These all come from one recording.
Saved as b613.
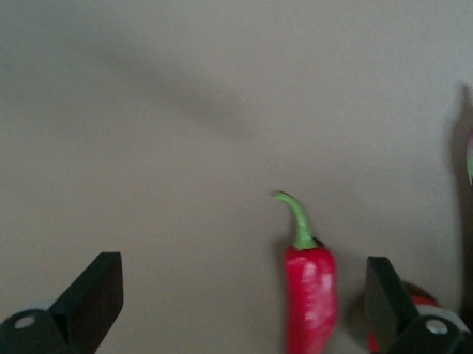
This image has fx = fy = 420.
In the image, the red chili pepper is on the right.
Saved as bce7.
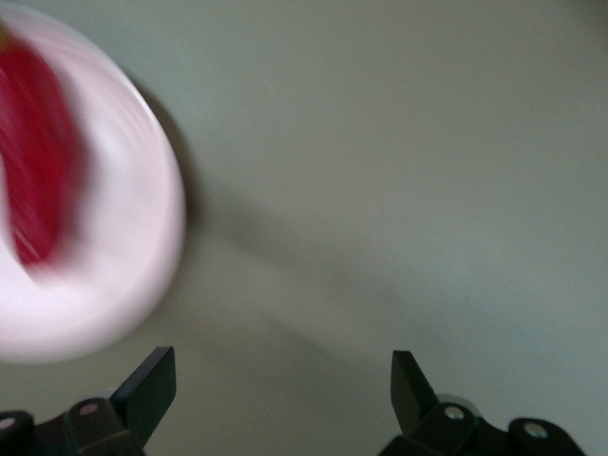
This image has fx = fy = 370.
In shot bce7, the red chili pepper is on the left.
